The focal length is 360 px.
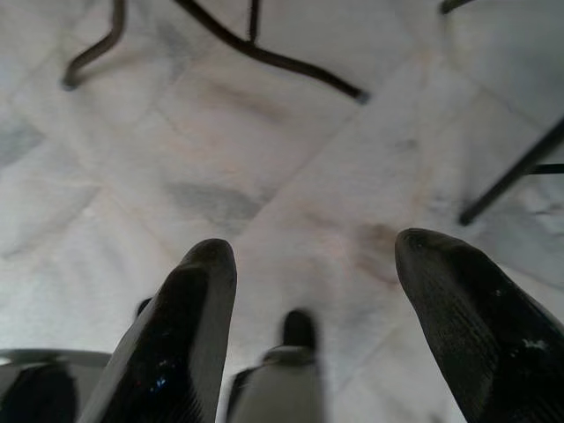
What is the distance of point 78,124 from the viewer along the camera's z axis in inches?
30.87

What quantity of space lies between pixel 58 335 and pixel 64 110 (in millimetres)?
485

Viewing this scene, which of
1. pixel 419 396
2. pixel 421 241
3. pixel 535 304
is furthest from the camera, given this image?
pixel 419 396

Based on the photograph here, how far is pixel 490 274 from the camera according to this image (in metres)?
0.068

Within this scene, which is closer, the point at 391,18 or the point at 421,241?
the point at 421,241

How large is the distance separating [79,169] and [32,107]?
0.726 feet

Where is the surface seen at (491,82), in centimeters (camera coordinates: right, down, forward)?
(45.5, -27.6, 76.8)

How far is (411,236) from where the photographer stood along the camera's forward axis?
96 millimetres

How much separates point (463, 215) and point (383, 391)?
0.336 metres

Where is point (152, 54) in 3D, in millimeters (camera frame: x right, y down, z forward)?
(-293, -350, 798)

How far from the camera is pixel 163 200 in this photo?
0.700m

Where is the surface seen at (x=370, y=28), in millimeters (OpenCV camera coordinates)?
(198, -404, 791)

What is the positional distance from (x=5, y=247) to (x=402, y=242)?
86.8cm

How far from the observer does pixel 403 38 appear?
0.777 meters

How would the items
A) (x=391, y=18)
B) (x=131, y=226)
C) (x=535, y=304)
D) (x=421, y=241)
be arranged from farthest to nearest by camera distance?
(x=391, y=18)
(x=131, y=226)
(x=421, y=241)
(x=535, y=304)

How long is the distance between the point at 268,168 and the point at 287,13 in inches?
15.64

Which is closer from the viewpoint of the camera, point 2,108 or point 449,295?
point 449,295

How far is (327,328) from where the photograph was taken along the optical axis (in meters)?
0.631

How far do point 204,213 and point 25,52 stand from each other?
616 mm

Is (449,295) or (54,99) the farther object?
(54,99)

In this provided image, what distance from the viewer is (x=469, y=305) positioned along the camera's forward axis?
0.215 ft

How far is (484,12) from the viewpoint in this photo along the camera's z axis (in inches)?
32.91

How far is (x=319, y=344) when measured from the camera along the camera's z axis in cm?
63.1
